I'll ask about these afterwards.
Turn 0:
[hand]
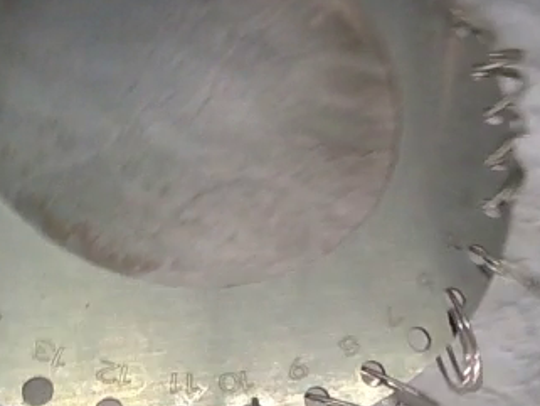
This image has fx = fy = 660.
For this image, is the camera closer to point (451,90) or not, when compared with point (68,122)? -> No
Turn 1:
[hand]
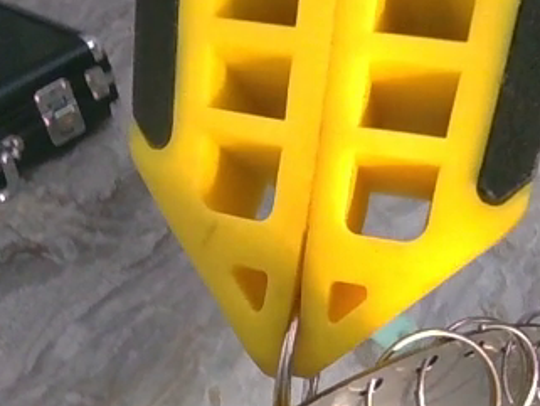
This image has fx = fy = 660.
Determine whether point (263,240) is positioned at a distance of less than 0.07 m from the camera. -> No
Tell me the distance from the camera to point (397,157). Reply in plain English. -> Relative to the camera, point (397,157) sits at a depth of 0.079 m.
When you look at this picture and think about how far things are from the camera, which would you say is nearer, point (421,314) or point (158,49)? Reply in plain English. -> Between point (158,49) and point (421,314), the nearer to the camera turns out to be point (158,49).
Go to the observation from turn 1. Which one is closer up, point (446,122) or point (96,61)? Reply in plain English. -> Looking at point (446,122) and point (96,61), the camera sits closer to point (446,122).
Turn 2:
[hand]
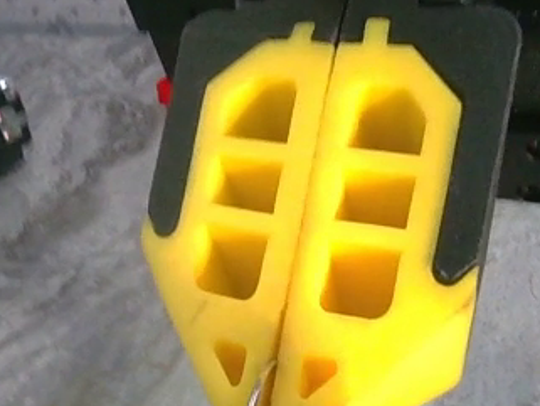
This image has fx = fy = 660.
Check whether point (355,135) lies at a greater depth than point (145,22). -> No
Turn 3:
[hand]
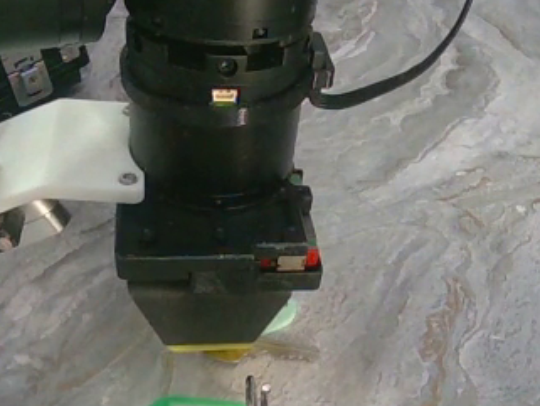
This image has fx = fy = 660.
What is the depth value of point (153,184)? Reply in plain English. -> The distance between the lens and point (153,184) is 0.216 m.
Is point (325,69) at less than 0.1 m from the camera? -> No
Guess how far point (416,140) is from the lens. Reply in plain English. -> Point (416,140) lies at roughly 0.413 m from the camera.
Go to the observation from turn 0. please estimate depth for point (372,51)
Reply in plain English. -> The z-distance from the camera to point (372,51) is 0.172 m.
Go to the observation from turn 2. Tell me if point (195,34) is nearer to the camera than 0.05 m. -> No
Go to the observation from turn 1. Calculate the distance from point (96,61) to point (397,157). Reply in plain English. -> Going straight from point (96,61) to point (397,157) covers 0.416 m.
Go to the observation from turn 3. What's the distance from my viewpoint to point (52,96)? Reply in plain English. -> The distance between the lens and point (52,96) is 0.467 m.
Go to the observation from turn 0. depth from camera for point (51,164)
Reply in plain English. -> The photo places point (51,164) at a depth of 0.152 m.
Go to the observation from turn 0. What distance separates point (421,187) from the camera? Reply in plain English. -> Point (421,187) lies at roughly 0.174 m from the camera.
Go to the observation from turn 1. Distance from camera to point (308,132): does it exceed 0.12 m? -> No
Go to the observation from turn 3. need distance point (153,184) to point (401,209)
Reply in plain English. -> The real-world distance between point (153,184) and point (401,209) is approximately 0.186 m.
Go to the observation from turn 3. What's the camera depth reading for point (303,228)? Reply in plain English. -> The camera is separated from point (303,228) by 0.216 m.
